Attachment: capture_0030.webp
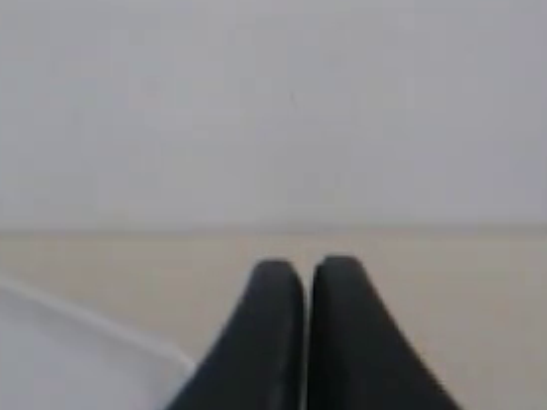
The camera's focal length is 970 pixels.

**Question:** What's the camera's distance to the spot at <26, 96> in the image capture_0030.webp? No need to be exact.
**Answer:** 0.56 meters

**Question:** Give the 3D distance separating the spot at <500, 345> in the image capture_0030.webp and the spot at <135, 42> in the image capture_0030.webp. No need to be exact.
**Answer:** 0.27 meters

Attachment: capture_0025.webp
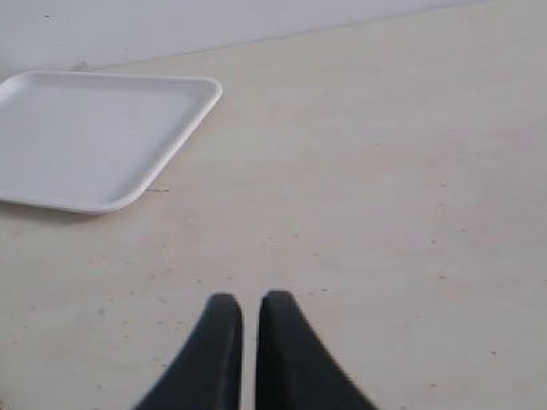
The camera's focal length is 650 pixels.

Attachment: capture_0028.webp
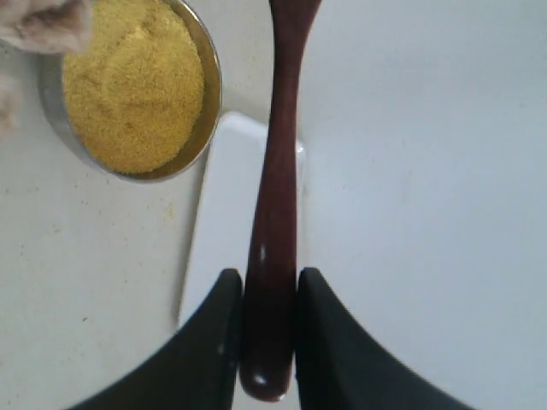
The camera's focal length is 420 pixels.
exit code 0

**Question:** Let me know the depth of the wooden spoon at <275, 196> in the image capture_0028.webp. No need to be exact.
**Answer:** 0.11 meters

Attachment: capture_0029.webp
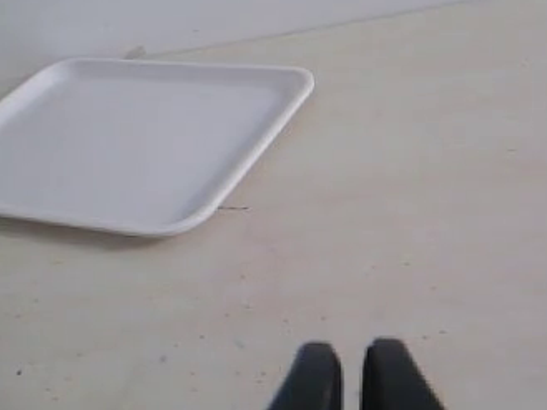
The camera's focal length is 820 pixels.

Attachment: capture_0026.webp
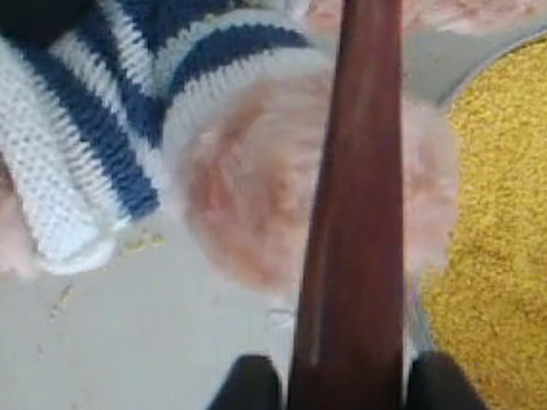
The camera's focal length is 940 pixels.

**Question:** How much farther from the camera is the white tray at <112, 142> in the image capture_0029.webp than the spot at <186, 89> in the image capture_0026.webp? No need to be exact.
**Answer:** 0.42 meters

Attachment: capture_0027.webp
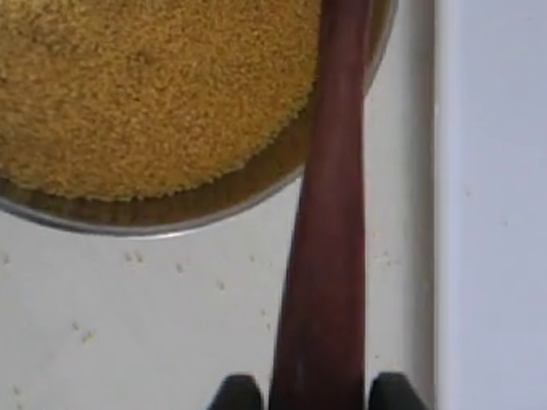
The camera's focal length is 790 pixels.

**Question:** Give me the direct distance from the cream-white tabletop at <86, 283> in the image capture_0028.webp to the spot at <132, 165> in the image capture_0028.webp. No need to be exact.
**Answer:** 0.11 meters

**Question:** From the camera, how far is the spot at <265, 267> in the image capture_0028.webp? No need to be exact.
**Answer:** 0.10 meters

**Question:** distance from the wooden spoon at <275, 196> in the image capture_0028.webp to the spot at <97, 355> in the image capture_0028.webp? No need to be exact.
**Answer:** 0.33 meters

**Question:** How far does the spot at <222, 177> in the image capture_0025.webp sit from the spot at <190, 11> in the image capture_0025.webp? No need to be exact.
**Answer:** 0.24 meters

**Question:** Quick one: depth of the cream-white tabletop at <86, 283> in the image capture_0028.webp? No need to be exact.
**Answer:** 0.35 meters

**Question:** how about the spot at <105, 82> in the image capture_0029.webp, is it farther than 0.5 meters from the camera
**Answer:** yep

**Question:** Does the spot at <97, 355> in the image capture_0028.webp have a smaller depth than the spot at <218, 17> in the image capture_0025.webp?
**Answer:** yep

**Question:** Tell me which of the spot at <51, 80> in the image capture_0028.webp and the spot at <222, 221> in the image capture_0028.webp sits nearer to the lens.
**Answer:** the spot at <51, 80> in the image capture_0028.webp

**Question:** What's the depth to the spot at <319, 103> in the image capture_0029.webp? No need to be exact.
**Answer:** 0.58 meters

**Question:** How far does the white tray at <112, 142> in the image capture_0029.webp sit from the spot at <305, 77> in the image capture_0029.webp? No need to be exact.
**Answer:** 0.15 meters

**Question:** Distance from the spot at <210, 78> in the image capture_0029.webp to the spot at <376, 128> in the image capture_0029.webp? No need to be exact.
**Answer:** 0.16 meters

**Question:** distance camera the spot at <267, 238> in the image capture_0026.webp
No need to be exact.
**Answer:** 0.16 meters

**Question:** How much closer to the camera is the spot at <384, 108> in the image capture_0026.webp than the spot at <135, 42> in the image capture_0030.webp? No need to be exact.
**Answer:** 0.42 meters

